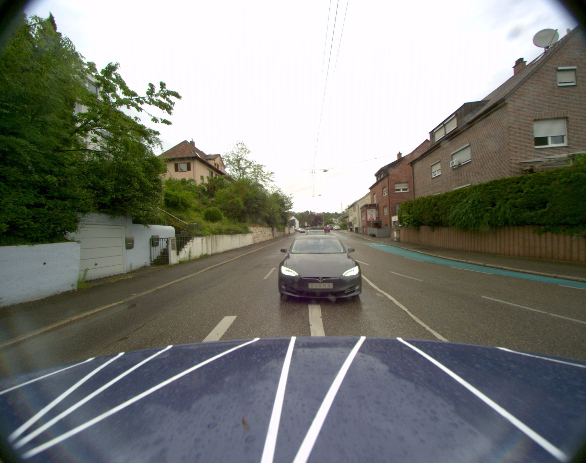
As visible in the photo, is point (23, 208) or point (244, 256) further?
point (244, 256)

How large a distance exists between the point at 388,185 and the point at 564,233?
838 inches

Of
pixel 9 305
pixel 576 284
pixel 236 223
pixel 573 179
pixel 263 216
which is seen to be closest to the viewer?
pixel 9 305

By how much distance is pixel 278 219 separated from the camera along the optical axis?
41208mm

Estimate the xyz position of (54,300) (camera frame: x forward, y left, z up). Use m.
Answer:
(5.79, 6.75, -1.87)

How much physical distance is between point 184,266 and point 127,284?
11.5ft

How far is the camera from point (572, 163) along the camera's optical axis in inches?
378

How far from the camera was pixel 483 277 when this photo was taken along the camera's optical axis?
756 centimetres

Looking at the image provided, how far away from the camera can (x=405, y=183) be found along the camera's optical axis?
27985 millimetres

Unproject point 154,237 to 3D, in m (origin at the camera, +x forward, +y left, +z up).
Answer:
(10.98, 7.47, -0.20)

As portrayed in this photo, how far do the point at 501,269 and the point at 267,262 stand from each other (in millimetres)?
10538

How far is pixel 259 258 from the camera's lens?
13.4 m

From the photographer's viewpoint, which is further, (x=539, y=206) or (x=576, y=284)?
(x=539, y=206)

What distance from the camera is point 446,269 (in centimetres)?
875

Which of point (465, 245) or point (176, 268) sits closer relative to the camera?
point (176, 268)

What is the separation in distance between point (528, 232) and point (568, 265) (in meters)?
1.85

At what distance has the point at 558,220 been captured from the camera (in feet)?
28.8

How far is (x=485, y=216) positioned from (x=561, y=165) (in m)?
4.98

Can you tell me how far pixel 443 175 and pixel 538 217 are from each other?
950 centimetres

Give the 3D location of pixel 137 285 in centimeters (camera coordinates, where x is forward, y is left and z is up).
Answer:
(746, 568, -187)

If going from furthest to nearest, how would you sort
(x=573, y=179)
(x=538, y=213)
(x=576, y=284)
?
(x=538, y=213), (x=573, y=179), (x=576, y=284)

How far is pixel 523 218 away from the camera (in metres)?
9.70

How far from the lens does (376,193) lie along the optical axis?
34605 mm
